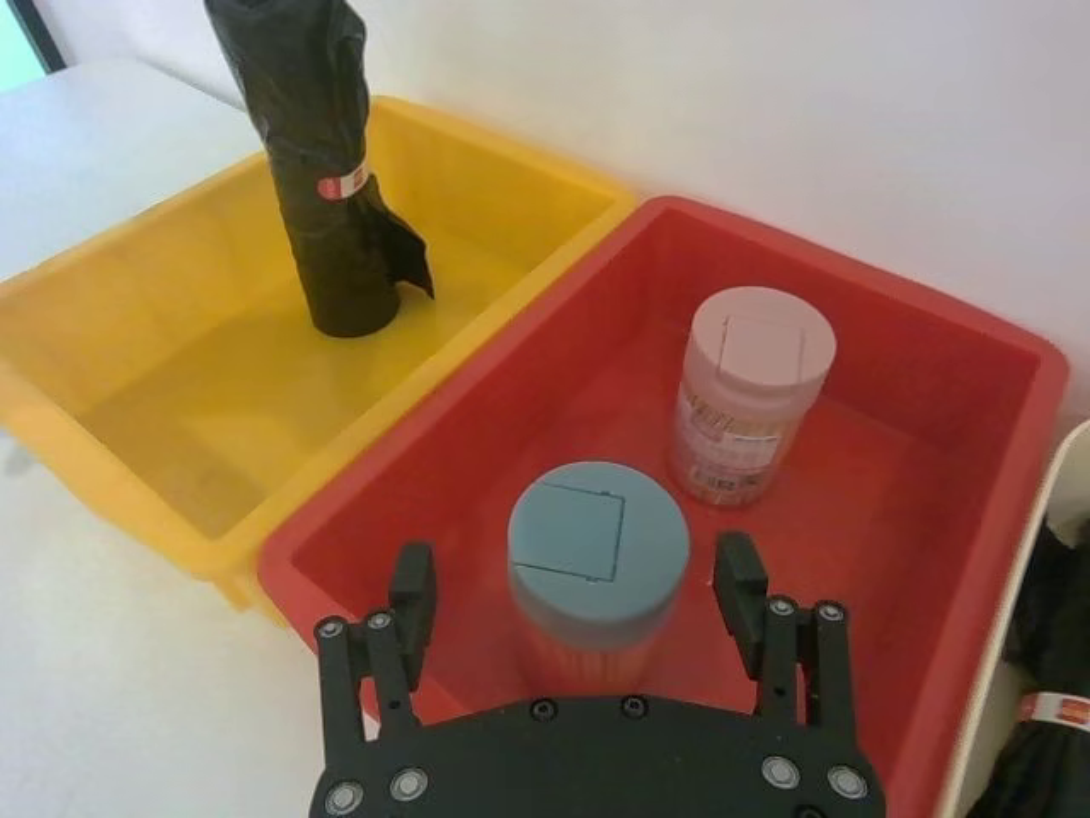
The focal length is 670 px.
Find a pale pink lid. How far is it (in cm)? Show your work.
Position in the image: (755, 385)
Edges: (691, 327), (828, 369)
Span in pixels = sqrt((828 - 691)**2 + (369 - 327)**2) = 143 px
Actual span ~ 4.7 cm
Distance = focal length * actual span / span in pixels = 670 * 4.7 / 143 = 22.0 cm
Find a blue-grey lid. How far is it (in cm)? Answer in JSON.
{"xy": [598, 541], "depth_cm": 17.9}
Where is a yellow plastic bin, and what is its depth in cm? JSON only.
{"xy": [103, 290], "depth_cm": 29.6}
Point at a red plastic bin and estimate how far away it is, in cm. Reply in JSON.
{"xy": [954, 324], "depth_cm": 25.9}
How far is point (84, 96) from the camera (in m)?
0.507
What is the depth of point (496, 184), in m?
0.348
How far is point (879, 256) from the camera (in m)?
0.283
